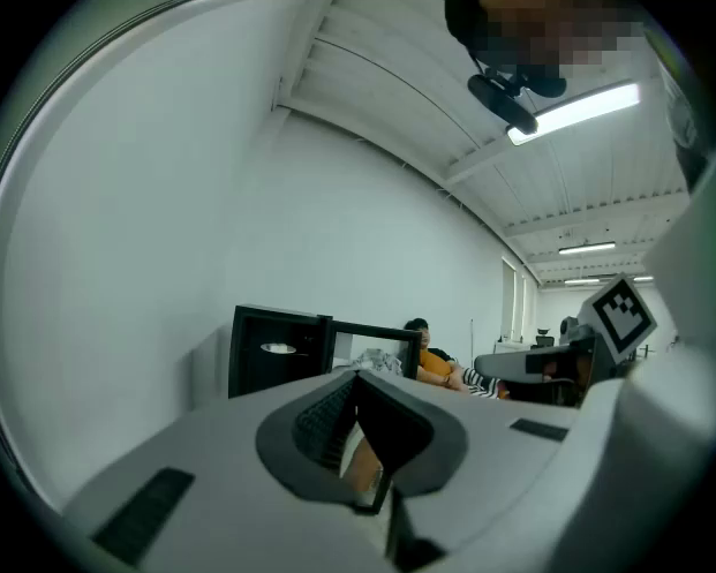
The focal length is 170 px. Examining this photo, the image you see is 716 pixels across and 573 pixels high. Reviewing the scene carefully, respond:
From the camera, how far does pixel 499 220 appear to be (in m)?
2.147

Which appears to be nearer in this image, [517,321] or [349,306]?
[349,306]

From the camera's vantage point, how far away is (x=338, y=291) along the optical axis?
1220 mm

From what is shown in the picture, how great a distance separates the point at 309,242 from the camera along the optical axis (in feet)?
3.738

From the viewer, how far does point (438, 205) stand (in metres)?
1.730

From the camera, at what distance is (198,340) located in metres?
0.786

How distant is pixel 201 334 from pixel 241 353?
550 mm

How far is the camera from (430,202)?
5.491 ft

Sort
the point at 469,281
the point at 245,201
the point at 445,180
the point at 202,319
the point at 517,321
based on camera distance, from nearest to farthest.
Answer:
1. the point at 202,319
2. the point at 245,201
3. the point at 445,180
4. the point at 469,281
5. the point at 517,321

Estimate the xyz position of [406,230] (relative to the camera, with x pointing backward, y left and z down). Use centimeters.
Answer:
(-150.7, -43.8, -51.4)

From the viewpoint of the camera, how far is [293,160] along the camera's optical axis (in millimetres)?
1088

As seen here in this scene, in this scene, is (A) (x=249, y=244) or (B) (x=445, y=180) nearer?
(A) (x=249, y=244)

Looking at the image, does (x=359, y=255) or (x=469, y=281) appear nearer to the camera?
(x=359, y=255)

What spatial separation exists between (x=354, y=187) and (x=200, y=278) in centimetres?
125.1

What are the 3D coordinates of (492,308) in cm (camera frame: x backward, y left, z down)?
(-226.2, -205.8, 33.1)

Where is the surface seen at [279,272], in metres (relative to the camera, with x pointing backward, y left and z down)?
(-1.049, 0.498, -0.089)

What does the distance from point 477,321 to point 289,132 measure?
9.514 feet

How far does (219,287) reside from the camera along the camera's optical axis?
882mm

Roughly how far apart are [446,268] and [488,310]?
118.1 cm

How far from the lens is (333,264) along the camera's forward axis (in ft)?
3.965

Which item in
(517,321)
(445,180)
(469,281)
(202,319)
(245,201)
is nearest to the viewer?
(202,319)

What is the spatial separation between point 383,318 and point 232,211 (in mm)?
1325

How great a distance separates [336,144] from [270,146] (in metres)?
0.542
